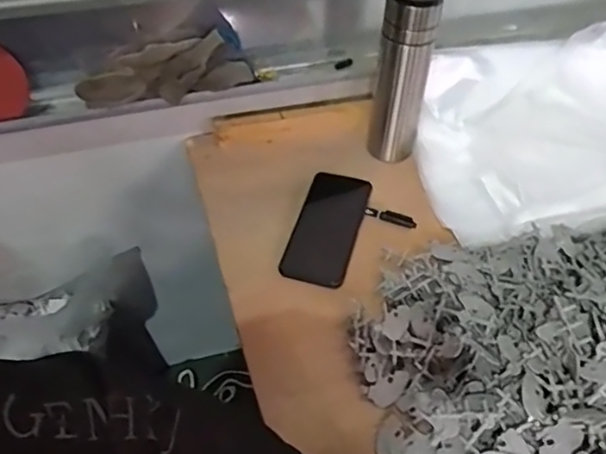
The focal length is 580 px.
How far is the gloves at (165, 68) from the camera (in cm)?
71.0
